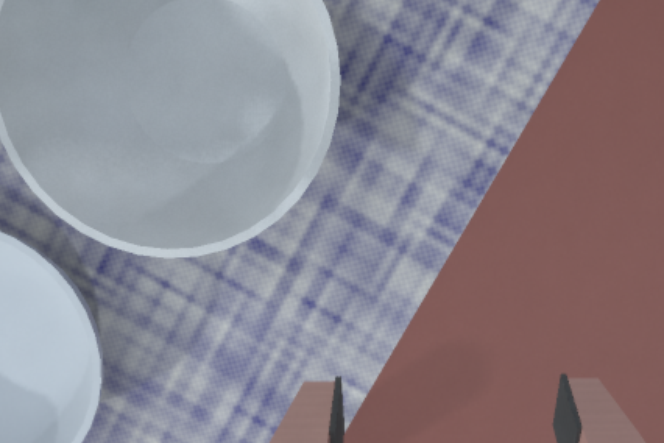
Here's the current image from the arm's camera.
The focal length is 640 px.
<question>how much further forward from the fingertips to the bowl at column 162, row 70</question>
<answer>The gripper's remaining advance to be level with the bowl at column 162, row 70 is 0.129 m.</answer>
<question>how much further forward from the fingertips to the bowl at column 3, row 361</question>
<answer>The gripper's remaining advance to be level with the bowl at column 3, row 361 is 0.096 m.</answer>
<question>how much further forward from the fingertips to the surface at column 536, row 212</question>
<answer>The gripper's remaining advance to be level with the surface at column 536, row 212 is 0.101 m.</answer>
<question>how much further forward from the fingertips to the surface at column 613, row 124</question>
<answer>The gripper's remaining advance to be level with the surface at column 613, row 124 is 0.110 m.</answer>
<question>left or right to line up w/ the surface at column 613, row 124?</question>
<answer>The side of the gripper that the surface at column 613, row 124 is on is the right.</answer>
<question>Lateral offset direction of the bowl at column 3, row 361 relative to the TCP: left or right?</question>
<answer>Measured against the claw, the bowl at column 3, row 361 lies left.</answer>
